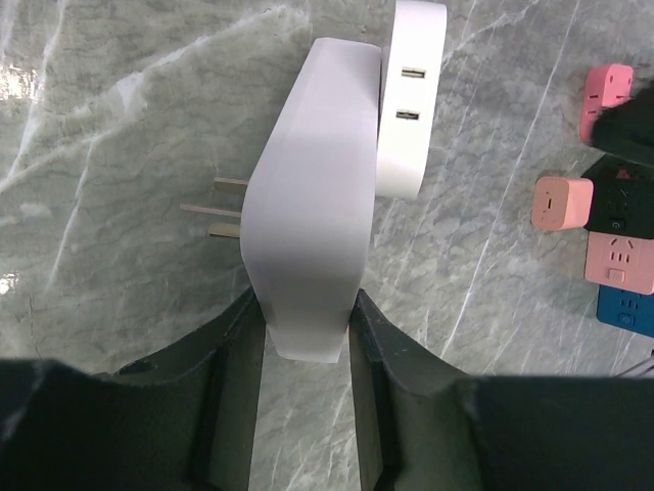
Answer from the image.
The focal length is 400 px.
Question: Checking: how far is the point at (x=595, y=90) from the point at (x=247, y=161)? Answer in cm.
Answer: About 31.9 cm

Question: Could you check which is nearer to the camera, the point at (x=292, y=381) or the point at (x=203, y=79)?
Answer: The point at (x=203, y=79)

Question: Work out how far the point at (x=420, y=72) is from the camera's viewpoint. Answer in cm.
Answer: About 12.2 cm

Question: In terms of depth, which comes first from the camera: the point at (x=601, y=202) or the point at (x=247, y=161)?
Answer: The point at (x=247, y=161)

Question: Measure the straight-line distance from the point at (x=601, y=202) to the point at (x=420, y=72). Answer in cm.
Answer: About 33.2 cm

